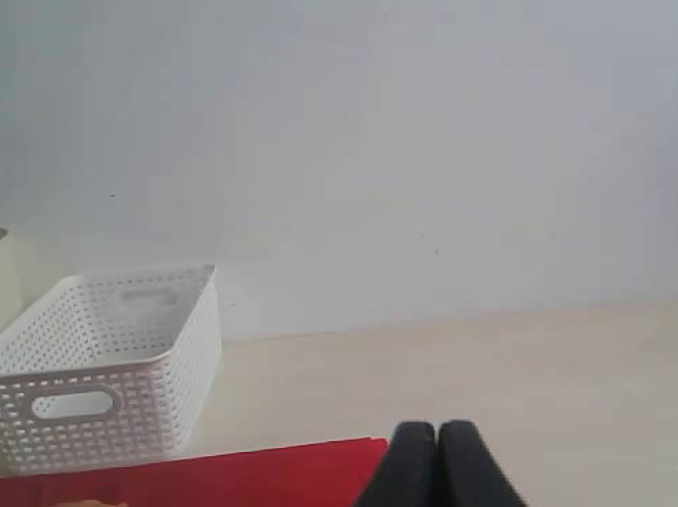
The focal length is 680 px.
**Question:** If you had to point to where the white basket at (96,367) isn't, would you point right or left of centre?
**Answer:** right

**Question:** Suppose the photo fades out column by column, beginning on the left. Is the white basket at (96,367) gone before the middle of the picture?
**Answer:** yes

